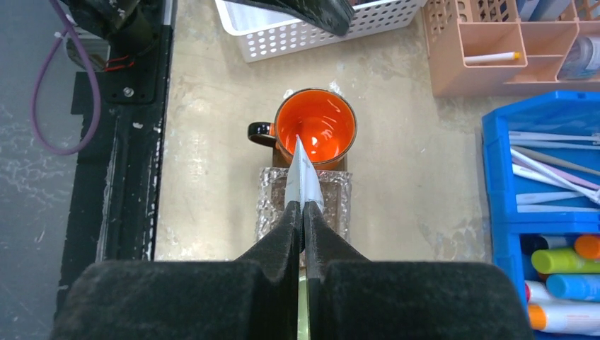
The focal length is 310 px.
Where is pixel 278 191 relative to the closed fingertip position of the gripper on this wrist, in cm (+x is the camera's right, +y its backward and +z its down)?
(-2.8, -18.4, 0.3)

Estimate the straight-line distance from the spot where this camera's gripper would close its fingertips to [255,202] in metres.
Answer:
0.289

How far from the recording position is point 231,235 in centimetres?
42.0

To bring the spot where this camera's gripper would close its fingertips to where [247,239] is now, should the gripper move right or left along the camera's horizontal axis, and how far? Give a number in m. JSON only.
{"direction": "left", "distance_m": 0.077}

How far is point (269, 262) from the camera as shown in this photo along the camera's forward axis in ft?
0.250

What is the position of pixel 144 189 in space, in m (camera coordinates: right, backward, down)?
(-0.223, -0.424, 0.020)

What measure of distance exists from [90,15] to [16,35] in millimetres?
216

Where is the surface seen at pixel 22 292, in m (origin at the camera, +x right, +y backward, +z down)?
(-0.361, -0.388, 0.149)

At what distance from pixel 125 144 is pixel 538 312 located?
0.578m

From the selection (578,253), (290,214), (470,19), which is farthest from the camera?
(470,19)

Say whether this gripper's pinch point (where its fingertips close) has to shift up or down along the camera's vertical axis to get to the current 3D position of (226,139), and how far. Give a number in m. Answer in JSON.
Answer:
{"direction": "up", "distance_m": 0.067}

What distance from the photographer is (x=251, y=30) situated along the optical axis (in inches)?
15.27

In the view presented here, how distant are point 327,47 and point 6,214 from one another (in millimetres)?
507

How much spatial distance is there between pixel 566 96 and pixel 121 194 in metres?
0.574

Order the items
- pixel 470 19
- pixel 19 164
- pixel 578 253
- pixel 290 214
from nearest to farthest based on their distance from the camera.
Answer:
pixel 290 214, pixel 578 253, pixel 19 164, pixel 470 19

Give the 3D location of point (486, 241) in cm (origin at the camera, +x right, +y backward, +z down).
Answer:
(25.5, -43.0, 9.4)

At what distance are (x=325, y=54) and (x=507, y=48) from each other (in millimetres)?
252

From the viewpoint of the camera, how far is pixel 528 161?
0.430 m

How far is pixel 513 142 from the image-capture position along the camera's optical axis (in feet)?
1.447

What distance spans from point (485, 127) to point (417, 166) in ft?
0.353

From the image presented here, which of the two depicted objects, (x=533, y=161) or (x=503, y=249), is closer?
(x=503, y=249)

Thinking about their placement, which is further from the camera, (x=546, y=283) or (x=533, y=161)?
(x=533, y=161)

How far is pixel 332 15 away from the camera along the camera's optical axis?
13.2cm

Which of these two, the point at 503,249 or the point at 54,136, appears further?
the point at 54,136

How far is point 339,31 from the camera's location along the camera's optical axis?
13.8cm

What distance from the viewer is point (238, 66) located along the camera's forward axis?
0.467 meters

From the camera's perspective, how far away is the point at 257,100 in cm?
45.7
